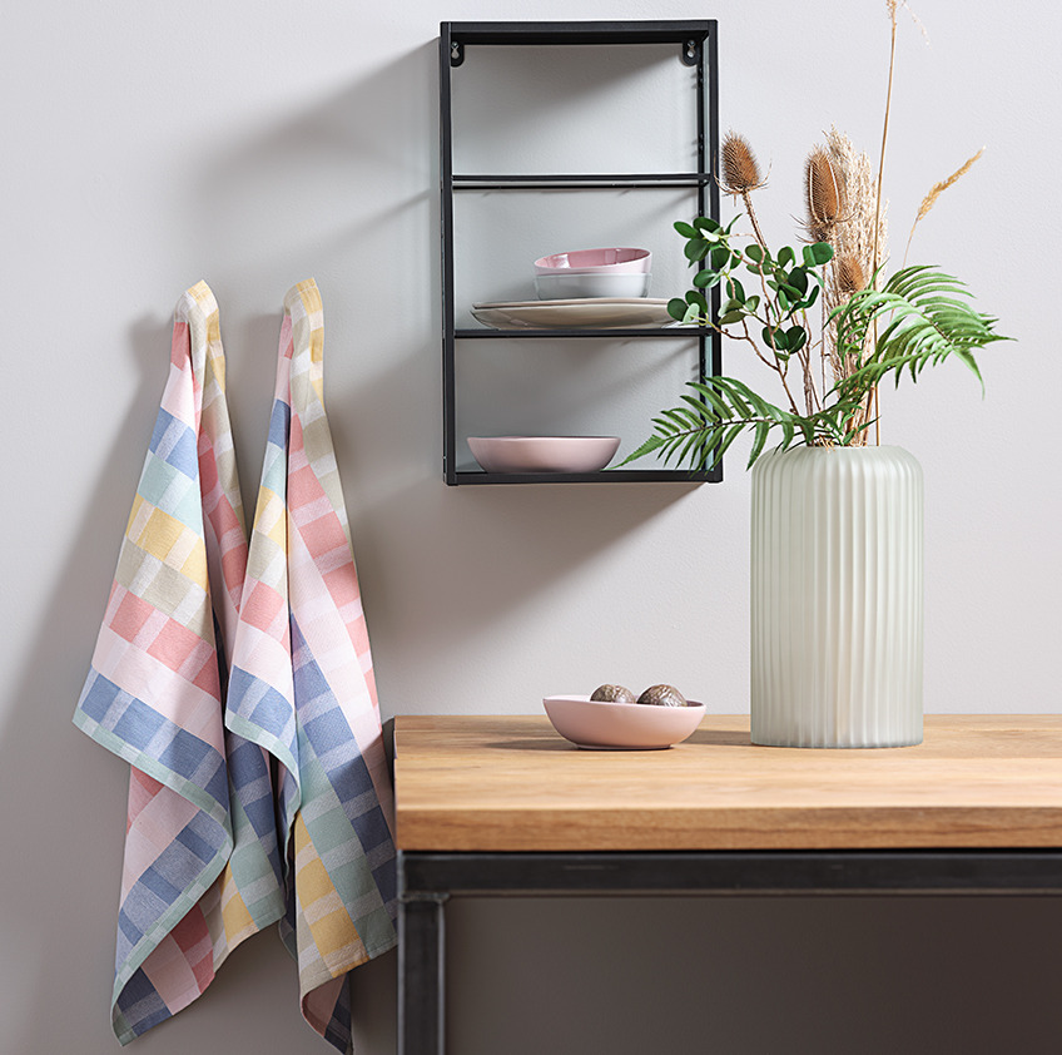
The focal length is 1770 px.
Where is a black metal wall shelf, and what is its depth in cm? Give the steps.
Pixel: (457, 182)
Opposite edges: (540, 483), (600, 24)
Apparent size = sqrt((600 - 540)^2 + (483 - 24)^2) = 463 px
Physical size ≈ 46.0 cm
Distance from the camera = focal length * physical size / apparent size = 1770 * 46.0 / 463 = 175.9 cm
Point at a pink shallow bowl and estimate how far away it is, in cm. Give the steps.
Pixel: (621, 723)
Opposite edges: (549, 717), (695, 727)
Apparent size = sqrt((695 - 549)^2 + (727 - 717)^2) = 146 px
Physical size ≈ 13.1 cm
Distance from the camera = focal length * physical size / apparent size = 1770 * 13.1 / 146 = 158.8 cm
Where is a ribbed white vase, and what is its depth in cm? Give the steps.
Pixel: (837, 598)
Opposite edges: (834, 746), (837, 447)
Apparent size = sqrt((837 - 834)^2 + (746 - 447)^2) = 299 px
Physical size ≈ 27.2 cm
Distance from the camera = focal length * physical size / apparent size = 1770 * 27.2 / 299 = 161.0 cm
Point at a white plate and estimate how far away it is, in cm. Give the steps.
Pixel: (575, 315)
Opposite edges: (475, 315), (665, 312)
Apparent size = sqrt((665 - 475)^2 + (315 - 312)^2) = 190 px
Physical size ≈ 18.6 cm
Distance from the camera = focal length * physical size / apparent size = 1770 * 18.6 / 190 = 173.3 cm
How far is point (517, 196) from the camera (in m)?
1.832
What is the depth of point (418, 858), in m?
1.350
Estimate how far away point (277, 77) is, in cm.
182.5
